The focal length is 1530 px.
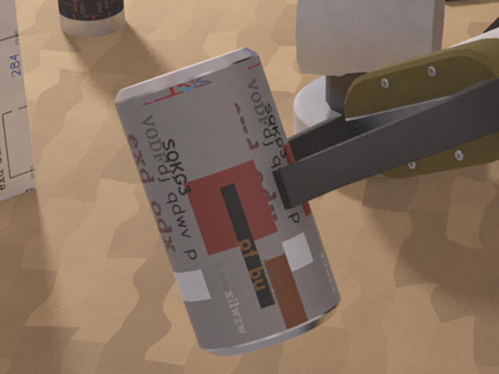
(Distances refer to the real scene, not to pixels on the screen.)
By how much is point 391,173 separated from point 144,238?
0.279 metres

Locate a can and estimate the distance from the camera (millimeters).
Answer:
(228, 204), 637 millimeters

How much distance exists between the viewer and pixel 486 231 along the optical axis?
3.297ft

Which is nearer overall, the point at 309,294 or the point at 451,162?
the point at 309,294

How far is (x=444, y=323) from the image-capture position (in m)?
0.915

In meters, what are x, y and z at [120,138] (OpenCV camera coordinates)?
(-0.095, -0.036, 1.133)

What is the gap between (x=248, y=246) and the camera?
0.639m

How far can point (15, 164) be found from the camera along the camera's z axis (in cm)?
105.1

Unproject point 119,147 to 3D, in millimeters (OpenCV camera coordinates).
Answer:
(-95, -29, 1120)

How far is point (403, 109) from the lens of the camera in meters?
0.742

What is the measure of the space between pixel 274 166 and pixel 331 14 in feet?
1.316

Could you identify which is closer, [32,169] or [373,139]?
[373,139]

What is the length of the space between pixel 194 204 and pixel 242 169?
2.5 centimetres

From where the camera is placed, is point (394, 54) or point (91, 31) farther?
point (91, 31)

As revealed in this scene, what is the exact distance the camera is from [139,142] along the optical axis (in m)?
0.648

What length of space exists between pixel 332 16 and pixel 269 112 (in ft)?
1.282

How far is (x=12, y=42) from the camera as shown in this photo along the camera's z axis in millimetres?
1012

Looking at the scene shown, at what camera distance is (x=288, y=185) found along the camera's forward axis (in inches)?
25.26
